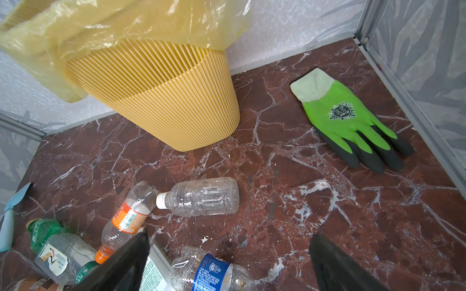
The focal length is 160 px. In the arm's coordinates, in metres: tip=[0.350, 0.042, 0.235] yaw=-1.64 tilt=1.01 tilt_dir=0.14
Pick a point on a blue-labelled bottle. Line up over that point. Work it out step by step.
Blue-labelled bottle: at (209, 272)
Going straight down, the gripper lands at: (265, 242)
Error right in the image ≈ -0.080 m
Error up in the image ≈ -0.036 m
Image right, in the arm's axes = (cos(yaw), sin(yaw)) = (cos(-1.64), sin(-1.64)) = (-0.069, -0.998)
Image up, in the arm's axes = (-sin(yaw), cos(yaw)) = (0.998, -0.069)
Move = error right × image right + error up × image up = -0.080 × (-0.069, -0.998) + (-0.036) × (0.998, -0.069) = (-0.030, 0.082) m
Target = tip + move = (0.350, 0.042) + (-0.030, 0.082) = (0.320, 0.124) m
Length of the move = √((-0.030)² + 0.082²) = 0.087 m
Lined up before the move (within 0.02 m)? 0.087 ≥ 0.02, so no
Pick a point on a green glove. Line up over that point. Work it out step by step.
Green glove: at (345, 118)
Going straight down, the gripper lands at: (265, 242)
Error right in the image ≈ 0.174 m
Error up in the image ≈ 0.192 m
Image right, in the arm's axes = (cos(yaw), sin(yaw)) = (cos(-1.64), sin(-1.64)) = (-0.069, -0.998)
Image up, in the arm's axes = (-sin(yaw), cos(yaw)) = (0.998, -0.069)
Move = error right × image right + error up × image up = 0.174 × (-0.069, -0.998) + 0.192 × (0.998, -0.069) = (0.180, -0.187) m
Target = tip + move = (0.350, 0.042) + (0.180, -0.187) = (0.530, -0.145) m
Length of the move = √(0.180² + (-0.187)²) = 0.260 m
Lined up before the move (within 0.02 m)? 0.260 ≥ 0.02, so no
